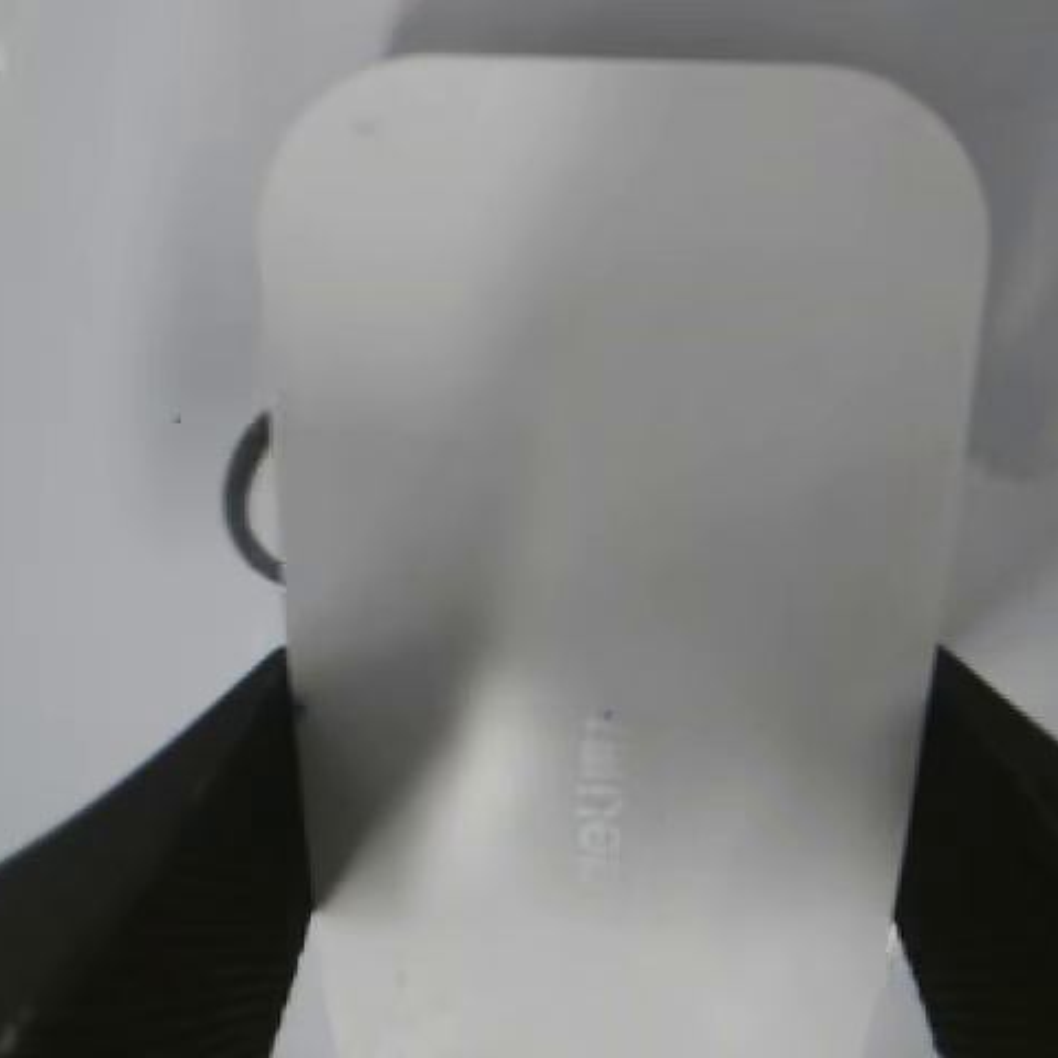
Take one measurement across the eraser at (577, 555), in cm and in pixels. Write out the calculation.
Physical size ~ 6.4 cm
Edge pixels: (285, 555), (946, 555)
Size in the image = 946 - 285 = 661 px
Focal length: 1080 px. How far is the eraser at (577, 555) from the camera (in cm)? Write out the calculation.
Depth = focal length * physical size / size in the image = 1080 * 6.4 / 661 = 10.5 cm
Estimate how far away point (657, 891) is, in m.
0.12
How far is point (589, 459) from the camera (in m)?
0.10
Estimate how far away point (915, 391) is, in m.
0.10
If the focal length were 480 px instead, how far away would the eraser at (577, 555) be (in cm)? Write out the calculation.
Depth = focal length * physical size / size in the image = 480 * 6.4 / 661 = 4.6 cm
